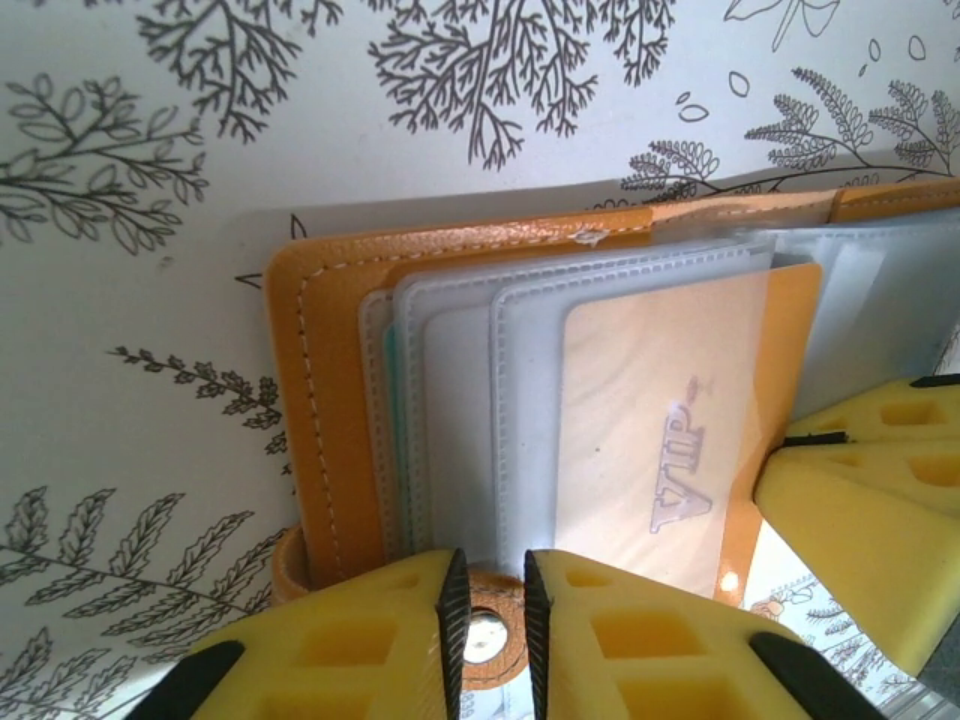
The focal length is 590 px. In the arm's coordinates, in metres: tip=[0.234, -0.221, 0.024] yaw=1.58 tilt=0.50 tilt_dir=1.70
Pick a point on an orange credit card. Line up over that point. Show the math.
Orange credit card: at (660, 420)
Spot straight below the gripper: (491, 568)
Gap right in the image ≈ 0.033 m
Gap up in the image ≈ 0.019 m
Image right, in the arm's axes = (cos(yaw), sin(yaw)) = (cos(1.58), sin(1.58)) = (-0.009, 1.000)
Image up, in the arm's axes = (-sin(yaw), cos(yaw)) = (-1.000, -0.009)
Move = gap right * image right + gap up * image up = 0.033 * (-0.009, 1.000) + 0.019 * (-1.000, -0.009) = (-0.019, 0.033) m
Target = tip + move = (0.234, -0.221) + (-0.019, 0.033) = (0.215, -0.188) m
Length of the move = sqrt((-0.019)^2 + 0.033^2) = 0.038 m
Lined up to begin with (within 0.02 m)? 0.038 >= 0.02, so no
